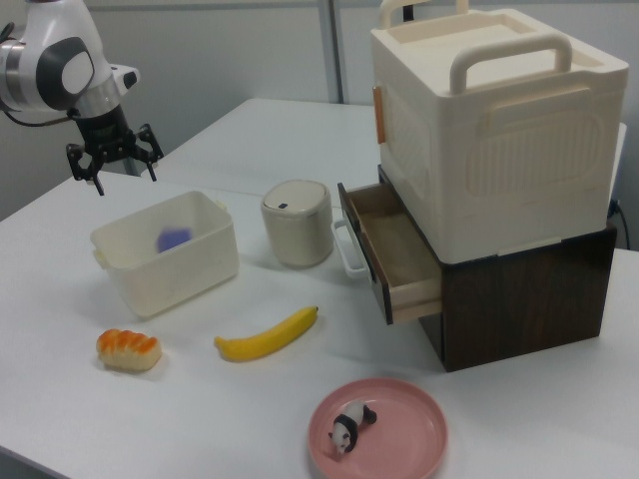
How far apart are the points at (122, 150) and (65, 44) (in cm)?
22.6
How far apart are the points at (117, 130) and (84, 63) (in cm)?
15.0
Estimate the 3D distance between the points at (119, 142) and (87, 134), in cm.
5.8
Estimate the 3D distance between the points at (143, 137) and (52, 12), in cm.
25.7
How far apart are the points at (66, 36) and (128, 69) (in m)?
0.15
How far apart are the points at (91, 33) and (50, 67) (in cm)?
11.0
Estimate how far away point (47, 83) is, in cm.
80.1
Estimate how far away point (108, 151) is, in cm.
102.2
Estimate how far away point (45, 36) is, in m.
0.81
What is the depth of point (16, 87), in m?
0.80
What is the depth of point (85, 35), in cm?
86.8
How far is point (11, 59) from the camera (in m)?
0.80
